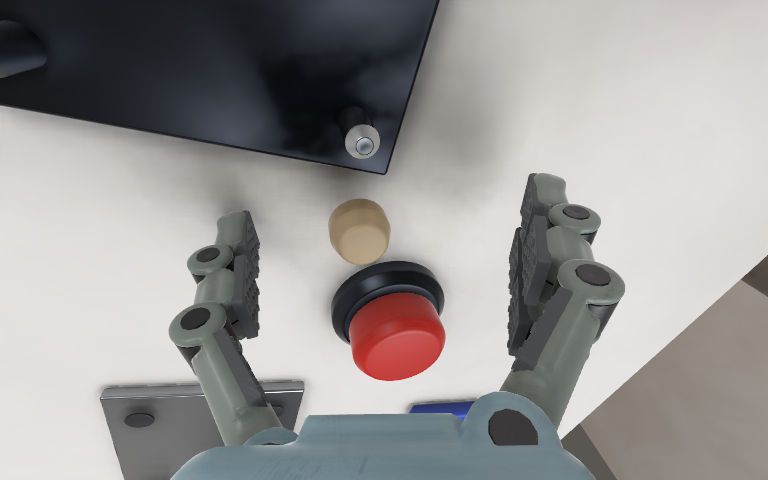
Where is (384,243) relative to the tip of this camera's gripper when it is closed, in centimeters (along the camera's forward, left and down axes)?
(-1.1, 0.0, 0.8)

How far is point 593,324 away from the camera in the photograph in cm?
7.8

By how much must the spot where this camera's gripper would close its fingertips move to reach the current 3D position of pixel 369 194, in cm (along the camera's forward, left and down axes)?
(1.7, 0.8, -1.6)

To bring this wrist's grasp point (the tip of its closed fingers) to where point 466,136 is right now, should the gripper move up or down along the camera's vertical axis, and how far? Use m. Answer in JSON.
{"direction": "up", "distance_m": 0.042}

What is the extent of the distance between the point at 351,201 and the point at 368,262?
1.03 inches

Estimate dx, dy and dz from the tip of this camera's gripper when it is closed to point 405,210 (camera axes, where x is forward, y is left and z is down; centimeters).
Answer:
(2.8, -1.1, -0.9)

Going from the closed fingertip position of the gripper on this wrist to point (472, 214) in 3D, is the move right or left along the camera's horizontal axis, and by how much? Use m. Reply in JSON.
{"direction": "right", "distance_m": 0.049}

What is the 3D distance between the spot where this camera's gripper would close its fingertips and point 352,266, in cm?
5.1

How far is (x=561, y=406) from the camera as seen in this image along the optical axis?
6.4cm

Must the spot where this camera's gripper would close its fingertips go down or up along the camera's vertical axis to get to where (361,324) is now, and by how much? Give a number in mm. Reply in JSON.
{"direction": "down", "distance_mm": 52}

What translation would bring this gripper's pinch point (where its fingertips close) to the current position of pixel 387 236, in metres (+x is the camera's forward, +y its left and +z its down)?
(-0.012, -0.001, 0.005)

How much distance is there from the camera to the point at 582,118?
164 mm

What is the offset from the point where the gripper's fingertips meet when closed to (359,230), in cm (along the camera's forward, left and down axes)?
(-1.8, 1.0, 0.3)

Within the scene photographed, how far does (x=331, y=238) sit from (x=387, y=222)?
0.078 feet

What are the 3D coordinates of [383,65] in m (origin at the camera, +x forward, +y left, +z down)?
(0.120, 0.000, -0.063)

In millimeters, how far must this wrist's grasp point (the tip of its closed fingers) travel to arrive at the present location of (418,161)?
37

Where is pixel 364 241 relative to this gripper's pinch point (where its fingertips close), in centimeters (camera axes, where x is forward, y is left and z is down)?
(-1.4, 0.8, 0.7)

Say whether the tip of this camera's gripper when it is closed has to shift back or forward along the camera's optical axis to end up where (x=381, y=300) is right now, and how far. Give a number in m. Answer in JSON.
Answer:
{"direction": "forward", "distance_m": 0.035}

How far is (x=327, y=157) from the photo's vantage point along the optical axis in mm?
135
